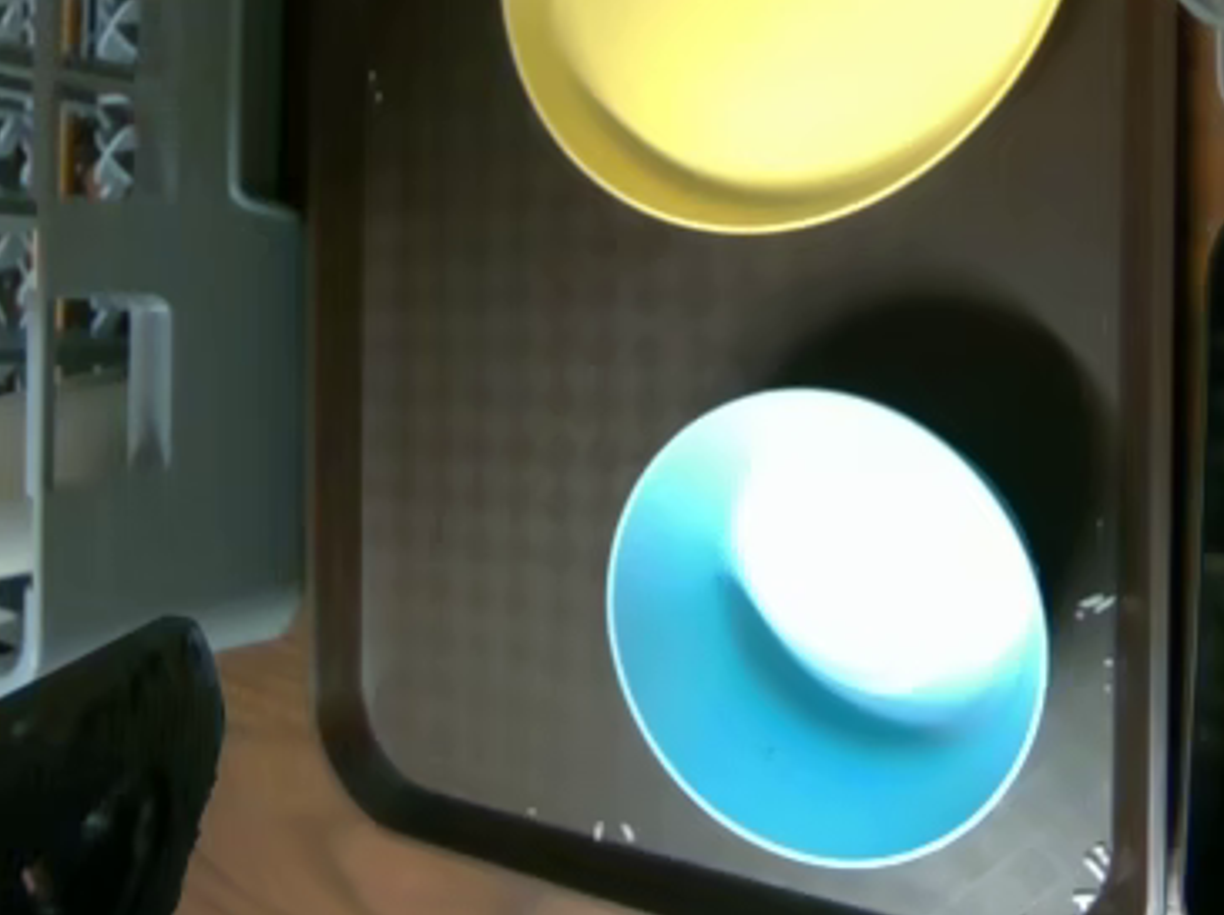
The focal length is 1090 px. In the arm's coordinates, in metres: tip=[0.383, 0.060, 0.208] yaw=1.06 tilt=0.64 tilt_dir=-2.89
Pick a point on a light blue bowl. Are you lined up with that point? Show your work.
Light blue bowl: pixel (843, 775)
Where the gripper would land if lowered straight down: (1113, 469)
Error right in the image: about -0.070 m
Error up in the image: about -0.088 m
Image right, in the arm's axes = (cos(yaw), sin(yaw)) = (cos(1.06), sin(1.06)) = (0.489, 0.872)
Image up, in the arm's axes = (-sin(yaw), cos(yaw)) = (-0.872, 0.489)
Move = error right * image right + error up * image up = -0.070 * (0.489, 0.872) + (-0.088) * (-0.872, 0.489) = (0.043, -0.104) m
New position = tip + move = (0.383, 0.060) + (0.043, -0.104) = (0.426, -0.044) m
Distance to move = sqrt(0.043^2 + (-0.104)^2) = 0.113 m
Lined up (within 0.02 m)? 0.113 >= 0.02, so no
